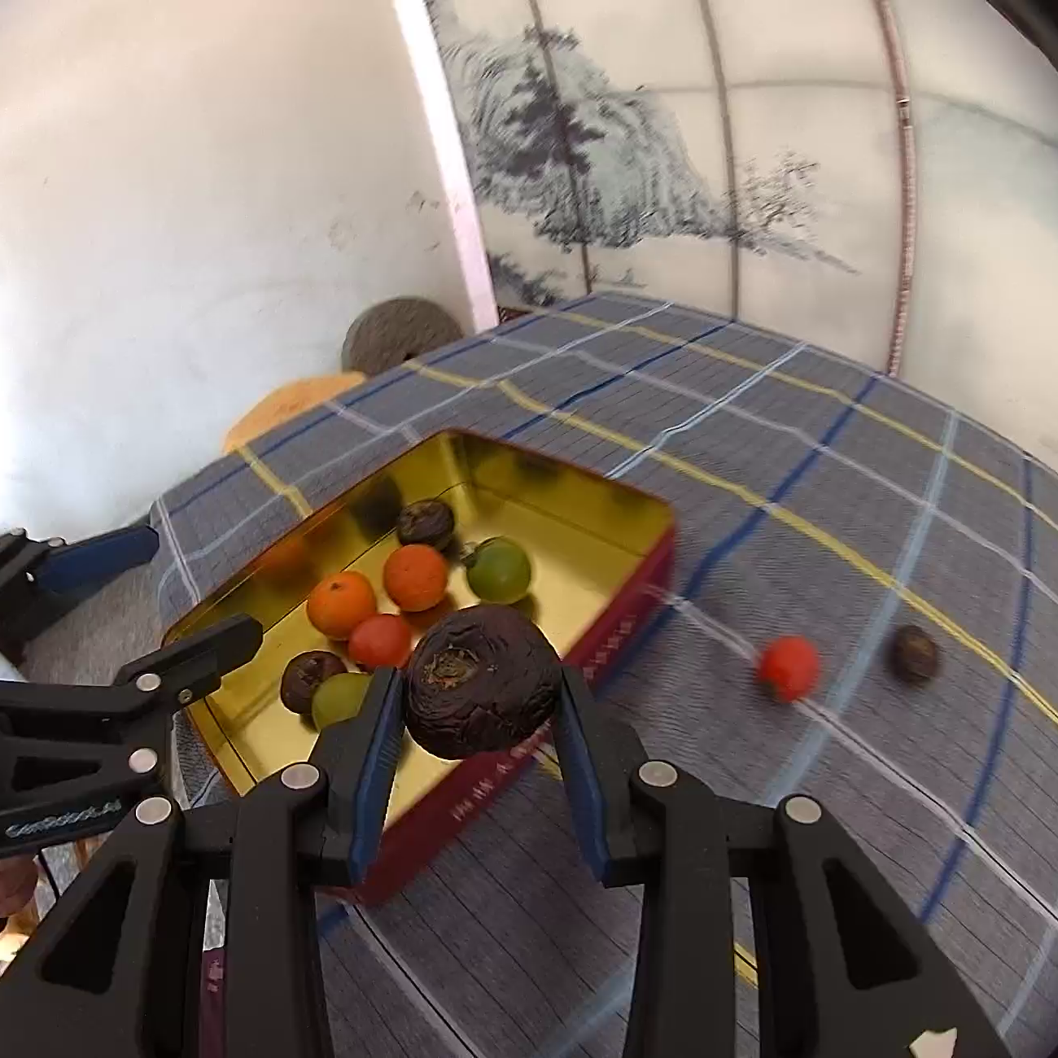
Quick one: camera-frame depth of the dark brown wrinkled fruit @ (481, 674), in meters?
about 0.108m
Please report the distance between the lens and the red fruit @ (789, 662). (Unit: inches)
about 7.4in
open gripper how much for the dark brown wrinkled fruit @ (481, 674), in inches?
about 1.4in
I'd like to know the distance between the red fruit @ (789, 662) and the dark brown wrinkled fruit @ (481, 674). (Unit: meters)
about 0.160m
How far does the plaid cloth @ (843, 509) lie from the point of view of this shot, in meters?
about 0.276m
